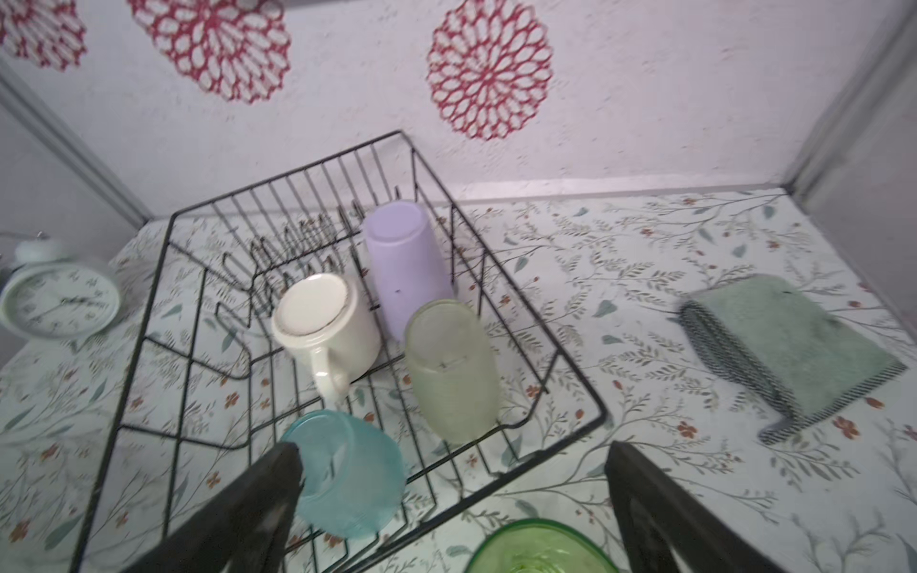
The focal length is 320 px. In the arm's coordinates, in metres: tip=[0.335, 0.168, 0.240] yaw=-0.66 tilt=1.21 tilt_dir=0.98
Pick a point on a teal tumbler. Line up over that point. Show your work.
Teal tumbler: pixel (355, 476)
Spot straight below the gripper: (503, 544)
Offset right in the picture ≈ -0.084 m
Offset up in the picture ≈ 0.026 m
Picture right, in the arm's axes = (cos(yaw), sin(yaw)) = (cos(-0.66), sin(-0.66)) = (0.790, -0.613)
Picture up, in the arm's axes = (-sin(yaw), cos(yaw)) = (0.613, 0.790)
Move = offset right · picture right + offset up · picture up = -0.084 · (0.790, -0.613) + 0.026 · (0.613, 0.790) = (-0.050, 0.072) m
Goal = tip + move = (0.335, 0.168) + (-0.050, 0.072) = (0.285, 0.240) m
Distance to move = √((-0.050)² + 0.072²) = 0.088 m
Lined up already (within 0.02 m)? 0.088 ≥ 0.02, so no
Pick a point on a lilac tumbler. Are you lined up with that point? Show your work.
Lilac tumbler: pixel (409, 273)
Spot straight below the gripper: (503, 544)
Offset right in the picture ≈ -0.056 m
Offset up in the picture ≈ 0.173 m
Picture right, in the arm's axes = (cos(yaw), sin(yaw)) = (cos(-0.66), sin(-0.66)) = (0.790, -0.613)
Picture up, in the arm's axes = (-sin(yaw), cos(yaw)) = (0.613, 0.790)
Move = offset right · picture right + offset up · picture up = -0.056 · (0.790, -0.613) + 0.173 · (0.613, 0.790) = (0.062, 0.171) m
Goal = tip + move = (0.335, 0.168) + (0.062, 0.171) = (0.397, 0.339) m
Distance to move = √(0.062² + 0.171²) = 0.182 m
Lined up (within 0.02 m)? 0.182 ≥ 0.02, so no
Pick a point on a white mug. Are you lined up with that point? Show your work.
White mug: pixel (323, 323)
Spot straight below the gripper: (503, 544)
Offset right in the picture ≈ -0.137 m
Offset up in the picture ≈ 0.142 m
Picture right, in the arm's axes = (cos(yaw), sin(yaw)) = (cos(-0.66), sin(-0.66)) = (0.790, -0.613)
Picture up, in the arm's axes = (-sin(yaw), cos(yaw)) = (0.613, 0.790)
Move = offset right · picture right + offset up · picture up = -0.137 · (0.790, -0.613) + 0.142 · (0.613, 0.790) = (-0.021, 0.196) m
Goal = tip + move = (0.335, 0.168) + (-0.021, 0.196) = (0.314, 0.364) m
Distance to move = √((-0.021)² + 0.196²) = 0.197 m
Lined up (within 0.02 m)? 0.197 ≥ 0.02, so no
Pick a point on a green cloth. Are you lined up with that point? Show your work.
Green cloth: pixel (765, 339)
Spot straight below the gripper: (503, 544)
Offset right in the picture ≈ 0.274 m
Offset up in the picture ≈ 0.142 m
Picture right, in the arm's axes = (cos(yaw), sin(yaw)) = (cos(-0.66), sin(-0.66)) = (0.790, -0.613)
Picture up, in the arm's axes = (-sin(yaw), cos(yaw)) = (0.613, 0.790)
Move = offset right · picture right + offset up · picture up = 0.274 · (0.790, -0.613) + 0.142 · (0.613, 0.790) = (0.304, -0.056) m
Goal = tip + move = (0.335, 0.168) + (0.304, -0.056) = (0.639, 0.112) m
Distance to move = √(0.304² + (-0.056)²) = 0.309 m
Lined up (within 0.02 m)? 0.309 ≥ 0.02, so no
